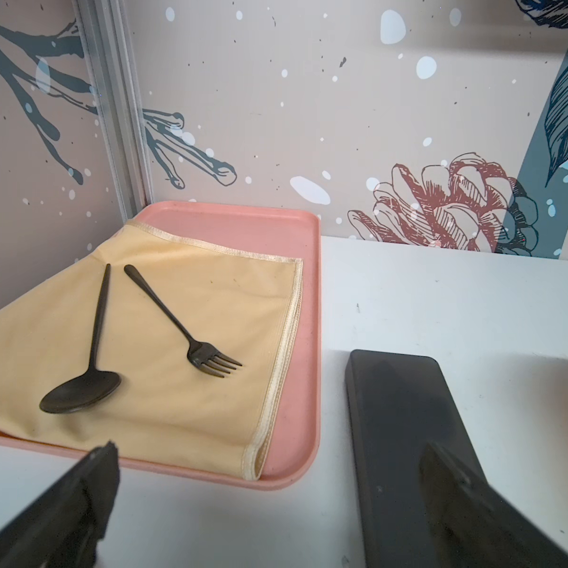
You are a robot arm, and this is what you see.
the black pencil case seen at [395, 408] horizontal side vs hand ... Right
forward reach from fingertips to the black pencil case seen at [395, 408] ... 9 centimetres
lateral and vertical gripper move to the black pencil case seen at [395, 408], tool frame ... Right: 8 centimetres, down: 8 centimetres
